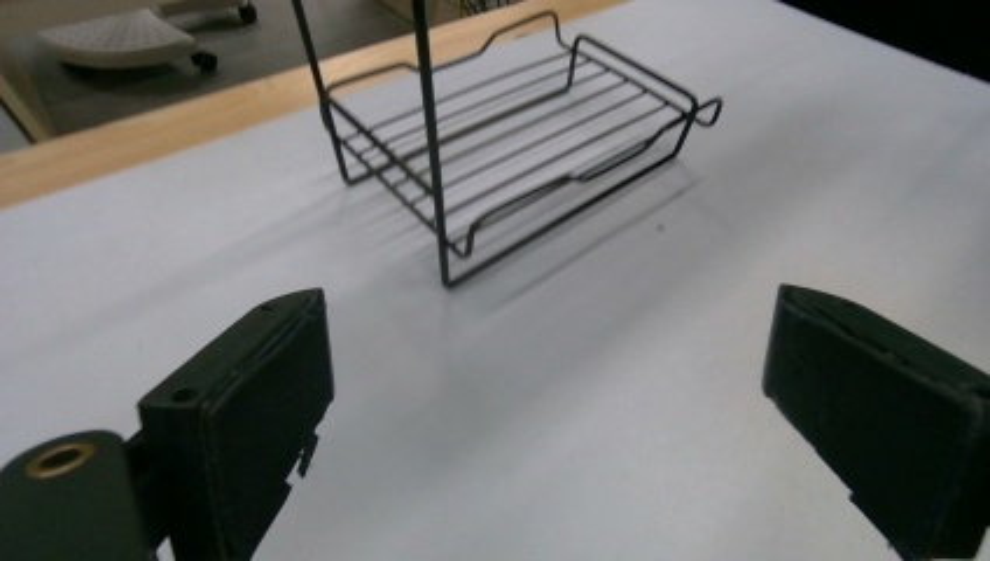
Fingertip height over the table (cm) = 11.7
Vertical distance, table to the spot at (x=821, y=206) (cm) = 0.0
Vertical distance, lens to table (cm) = 20.9
